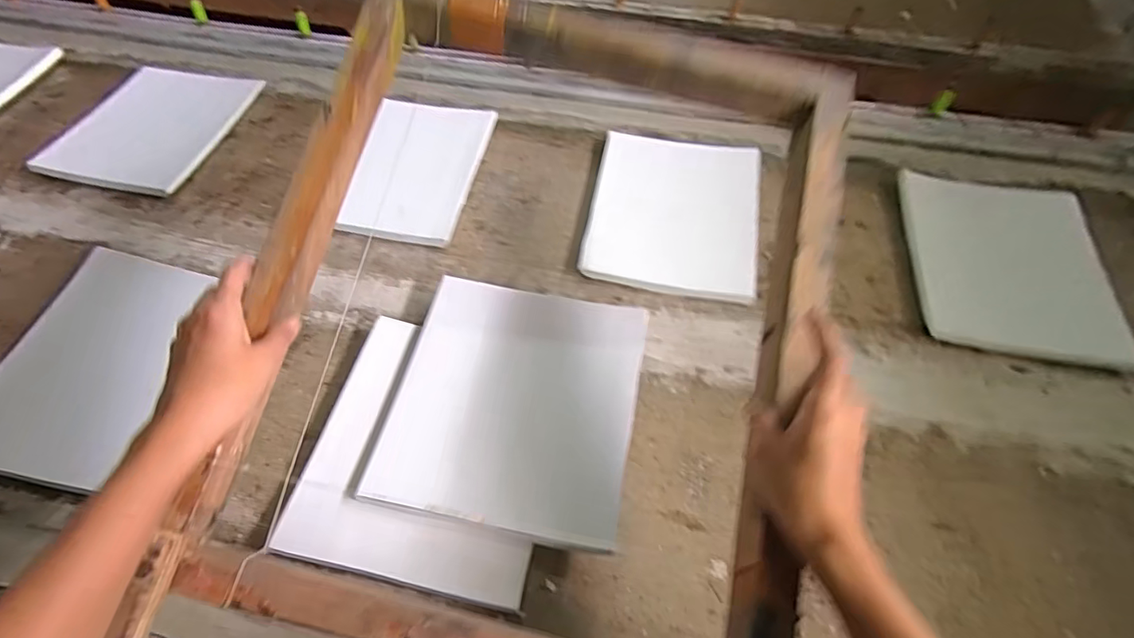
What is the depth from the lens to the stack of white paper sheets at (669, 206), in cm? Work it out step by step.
Edge pixels: (588, 209), (759, 229)
Physical size across the line of sight: about 22.1 cm
Size in pixels = sqrt((759 - 588)^2 + (229 - 209)^2) = 172 px
Focal length: about 540 px
Distance from the camera = focal length * physical size / size in pixels = 540 * 22.1 / 172 = 69.4 cm
